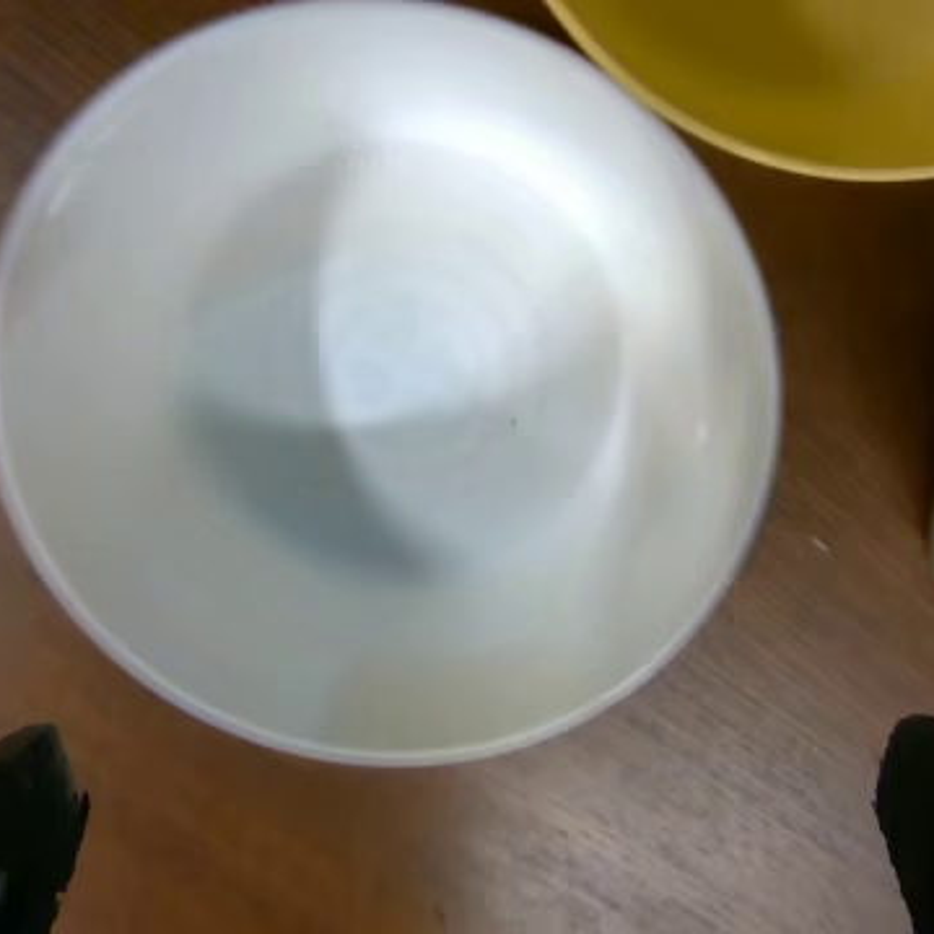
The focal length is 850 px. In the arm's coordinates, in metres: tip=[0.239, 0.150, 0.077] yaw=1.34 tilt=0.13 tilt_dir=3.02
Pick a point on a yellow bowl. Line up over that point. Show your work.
Yellow bowl: at (844, 89)
Spot straight below the gripper: (490, 492)
Gap right in the image ≈ 0.062 m
Gap up in the image ≈ 0.079 m
Image right, in the arm's axes = (cos(yaw), sin(yaw)) = (cos(1.34), sin(1.34)) = (0.229, 0.973)
Image up, in the arm's axes = (-sin(yaw), cos(yaw)) = (-0.973, 0.229)
Move = gap right × image right + gap up × image up = 0.062 × (0.229, 0.973) + 0.079 × (-0.973, 0.229) = (-0.063, 0.078) m
Goal = tip + move = (0.239, 0.150) + (-0.063, 0.078) = (0.176, 0.228) m
Distance to move = √((-0.063)² + 0.078²) = 0.100 m
Lined up before moving (within 0.02 m)? 0.100 ≥ 0.02, so no
